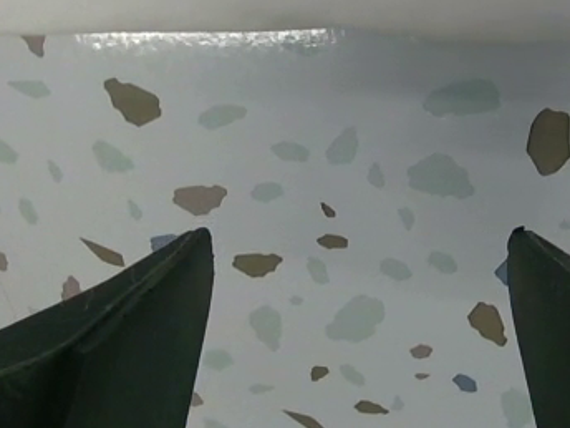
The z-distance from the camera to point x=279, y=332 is 25 cm.
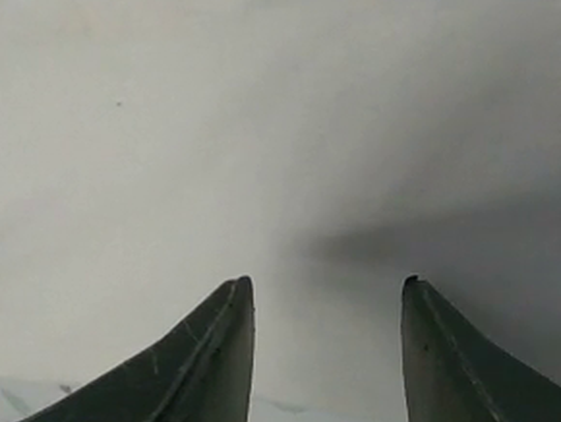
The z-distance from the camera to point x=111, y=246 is 21 cm.
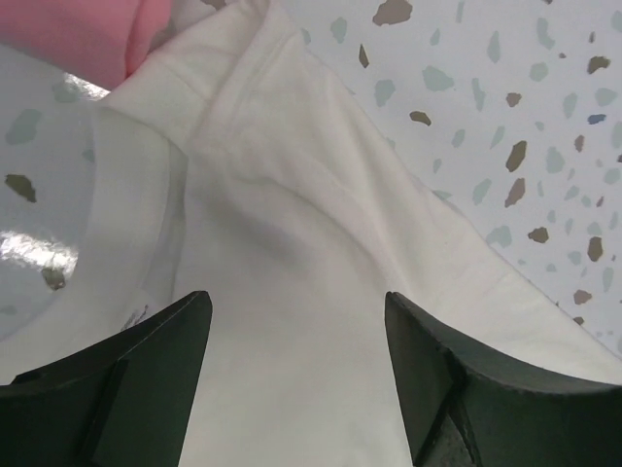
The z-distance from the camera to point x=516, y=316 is 27 cm.
